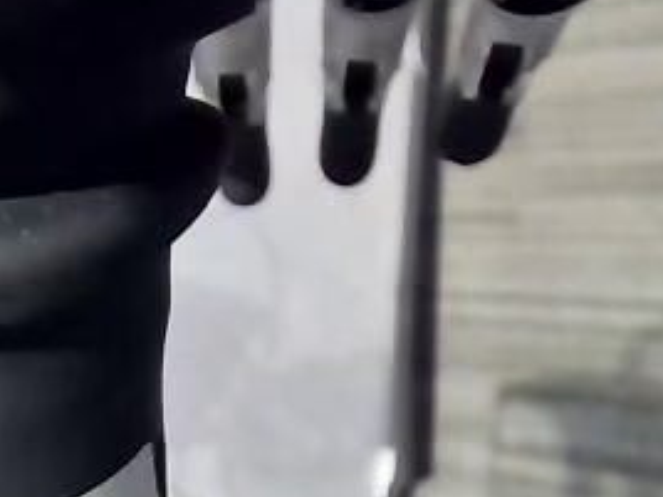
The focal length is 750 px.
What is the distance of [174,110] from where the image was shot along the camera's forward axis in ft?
0.199

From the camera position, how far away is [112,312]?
0.062 m

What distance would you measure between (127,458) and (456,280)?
618 mm

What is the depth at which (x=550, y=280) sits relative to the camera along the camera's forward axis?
2.072 feet

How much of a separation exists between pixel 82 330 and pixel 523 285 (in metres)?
0.610

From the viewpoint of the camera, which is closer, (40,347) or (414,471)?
(40,347)

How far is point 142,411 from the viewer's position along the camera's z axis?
7.2 cm

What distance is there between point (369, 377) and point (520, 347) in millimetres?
133

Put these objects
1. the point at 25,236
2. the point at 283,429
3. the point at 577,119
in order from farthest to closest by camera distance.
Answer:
the point at 577,119 > the point at 283,429 > the point at 25,236

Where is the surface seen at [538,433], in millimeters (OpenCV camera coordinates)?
(170, 154, 625)

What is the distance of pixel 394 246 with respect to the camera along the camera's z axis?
0.638m

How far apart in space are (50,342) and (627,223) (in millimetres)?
602

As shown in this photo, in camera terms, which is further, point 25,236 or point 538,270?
point 538,270

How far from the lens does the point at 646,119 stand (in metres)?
0.603

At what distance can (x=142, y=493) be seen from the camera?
75 millimetres

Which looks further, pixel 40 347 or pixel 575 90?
pixel 575 90

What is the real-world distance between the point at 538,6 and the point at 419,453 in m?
0.603

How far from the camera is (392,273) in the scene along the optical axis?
63.9cm

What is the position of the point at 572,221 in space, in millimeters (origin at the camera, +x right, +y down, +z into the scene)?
(196, -22, 626)

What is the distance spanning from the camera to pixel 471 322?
2.180ft

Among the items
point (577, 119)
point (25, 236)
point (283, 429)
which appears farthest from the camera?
point (577, 119)

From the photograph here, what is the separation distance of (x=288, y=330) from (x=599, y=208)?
28.2 cm

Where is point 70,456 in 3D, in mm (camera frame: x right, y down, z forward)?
(-23, 19, 65)
